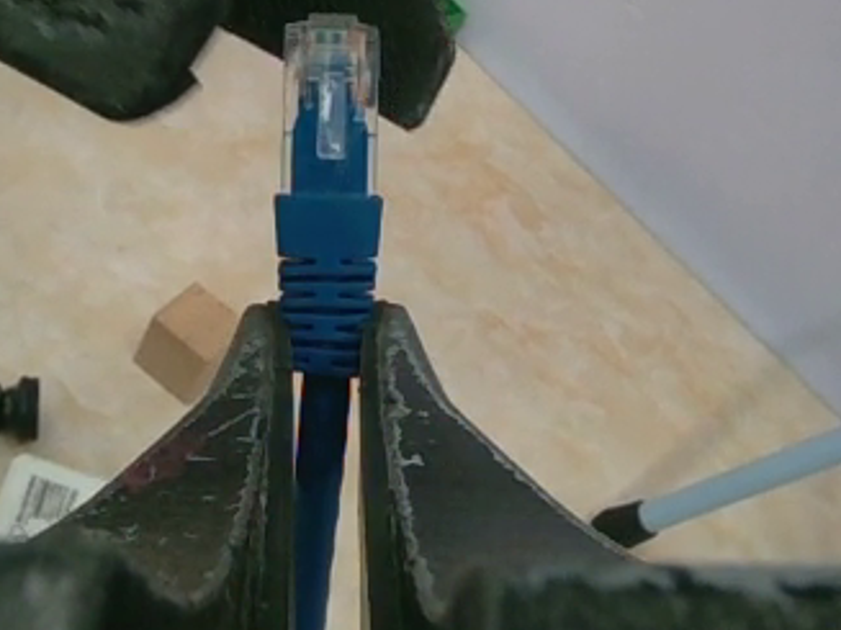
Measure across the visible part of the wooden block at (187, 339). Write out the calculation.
Actual span ≈ 4.0 cm
Edges: (159, 382), (215, 299)
Span in the image = sqrt((215 - 159)^2 + (382 - 299)^2) = 100 px
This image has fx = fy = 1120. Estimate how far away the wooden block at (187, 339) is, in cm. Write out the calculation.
Depth = focal length * actual span / span in the image = 1120 * 4.0 / 100 = 44.8 cm
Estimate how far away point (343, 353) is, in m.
0.127
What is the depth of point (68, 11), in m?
0.078
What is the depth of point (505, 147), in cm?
69.7
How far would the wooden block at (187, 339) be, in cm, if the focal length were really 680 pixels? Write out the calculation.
Depth = focal length * actual span / span in the image = 680 * 4.0 / 100 = 27.2 cm
